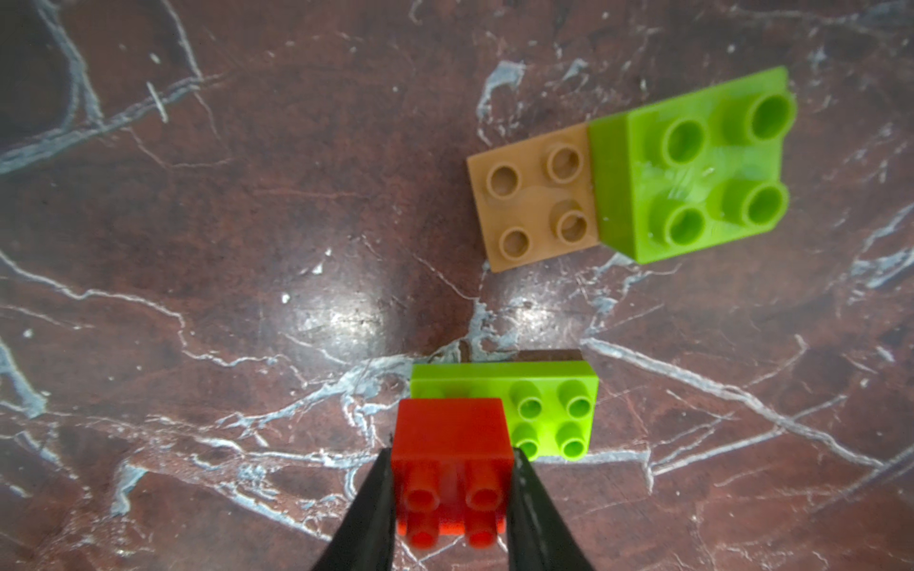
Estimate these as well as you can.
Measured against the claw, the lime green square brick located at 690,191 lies right.
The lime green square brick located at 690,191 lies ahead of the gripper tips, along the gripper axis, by 0.9 centimeters.
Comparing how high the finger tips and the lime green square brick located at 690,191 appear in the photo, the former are lower.
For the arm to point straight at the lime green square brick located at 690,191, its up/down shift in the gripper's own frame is 7.3 centimeters up.
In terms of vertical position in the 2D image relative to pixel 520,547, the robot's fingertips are further up.
